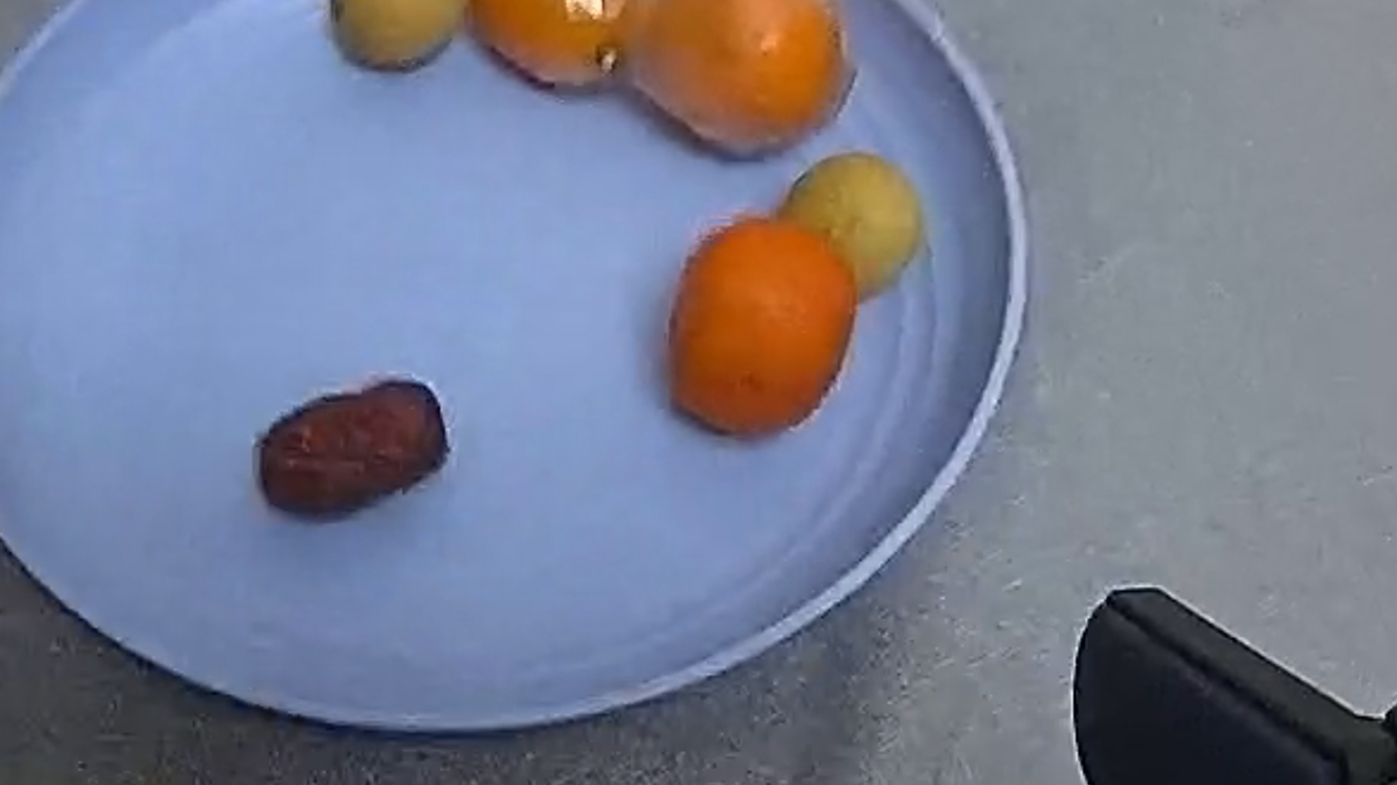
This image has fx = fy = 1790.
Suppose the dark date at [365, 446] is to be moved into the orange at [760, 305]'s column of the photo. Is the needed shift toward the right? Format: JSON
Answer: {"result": "yes"}
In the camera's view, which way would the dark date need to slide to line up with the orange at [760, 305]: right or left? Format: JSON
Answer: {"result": "right"}
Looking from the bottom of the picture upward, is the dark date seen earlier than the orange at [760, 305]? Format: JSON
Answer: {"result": "yes"}
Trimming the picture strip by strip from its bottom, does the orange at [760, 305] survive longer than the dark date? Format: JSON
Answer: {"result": "yes"}
